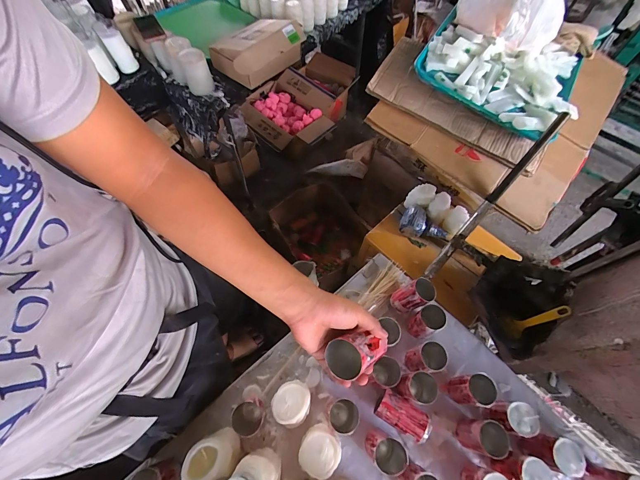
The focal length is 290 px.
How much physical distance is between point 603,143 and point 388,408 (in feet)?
7.387

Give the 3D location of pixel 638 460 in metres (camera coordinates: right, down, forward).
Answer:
(0.571, 0.395, 0.524)

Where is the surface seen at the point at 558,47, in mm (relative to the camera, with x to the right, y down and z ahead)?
(609, -492, 751)

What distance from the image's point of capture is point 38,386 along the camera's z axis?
0.214 m

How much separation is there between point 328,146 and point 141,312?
1.574 m

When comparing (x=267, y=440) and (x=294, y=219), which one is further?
(x=294, y=219)

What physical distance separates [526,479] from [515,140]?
64.2 centimetres

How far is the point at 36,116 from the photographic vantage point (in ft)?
0.749

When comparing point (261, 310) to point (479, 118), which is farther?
point (261, 310)

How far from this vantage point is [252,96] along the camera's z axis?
1.689 m

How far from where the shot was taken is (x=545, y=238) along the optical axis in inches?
60.79

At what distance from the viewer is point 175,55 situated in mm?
929

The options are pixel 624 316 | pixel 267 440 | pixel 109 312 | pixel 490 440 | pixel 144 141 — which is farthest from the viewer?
pixel 267 440

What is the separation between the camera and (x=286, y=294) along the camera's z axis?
36.5 centimetres

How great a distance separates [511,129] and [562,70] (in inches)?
10.96

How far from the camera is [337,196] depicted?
1.423 metres

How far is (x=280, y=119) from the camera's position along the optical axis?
1.621 metres

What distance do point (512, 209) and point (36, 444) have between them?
0.808m

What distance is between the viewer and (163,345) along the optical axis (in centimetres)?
39.3

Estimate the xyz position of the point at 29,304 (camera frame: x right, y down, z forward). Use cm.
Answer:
(-21.9, 4.9, 22.1)

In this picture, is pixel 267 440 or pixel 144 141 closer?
pixel 144 141

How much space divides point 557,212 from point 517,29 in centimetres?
135.7

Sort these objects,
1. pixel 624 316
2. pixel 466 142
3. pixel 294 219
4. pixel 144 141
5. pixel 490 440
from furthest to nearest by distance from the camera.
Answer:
1. pixel 294 219
2. pixel 466 142
3. pixel 490 440
4. pixel 624 316
5. pixel 144 141
